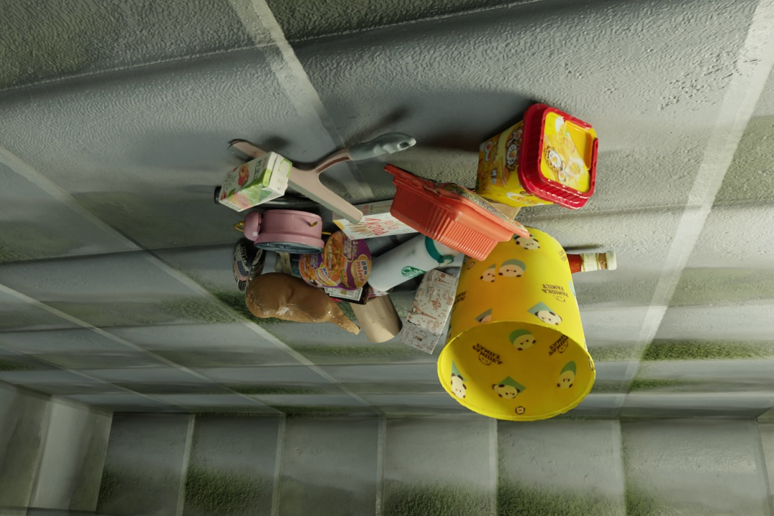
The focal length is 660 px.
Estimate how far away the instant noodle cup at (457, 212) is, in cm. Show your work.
Edges: (384, 167), (528, 237)
Actual span ≈ 22.5 cm
Apparent span = sqrt((528 - 384)^2 + (237 - 167)^2) = 160 px
Distance from the camera = focal length * actual span / apparent span = 660 * 22.5 / 160 = 92.8 cm
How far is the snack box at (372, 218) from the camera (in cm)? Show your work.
Edges: (332, 214), (416, 231)
Actual span ≈ 14.2 cm
Apparent span = sqrt((416 - 332)^2 + (231 - 214)^2) = 86 px
Distance from the camera = focal length * actual span / apparent span = 660 * 14.2 / 86 = 109.0 cm
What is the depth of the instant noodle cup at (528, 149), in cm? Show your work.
Edges: (478, 156), (597, 156)
Actual span ≈ 15.1 cm
Apparent span = 597 - 478 = 119 px
Distance from the camera = focal length * actual span / apparent span = 660 * 15.1 / 119 = 83.7 cm
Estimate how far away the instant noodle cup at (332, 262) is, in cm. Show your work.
Edges: (298, 262), (372, 262)
Actual span ≈ 13.4 cm
Apparent span = 372 - 298 = 74 px
Distance from the camera = focal length * actual span / apparent span = 660 * 13.4 / 74 = 119.5 cm
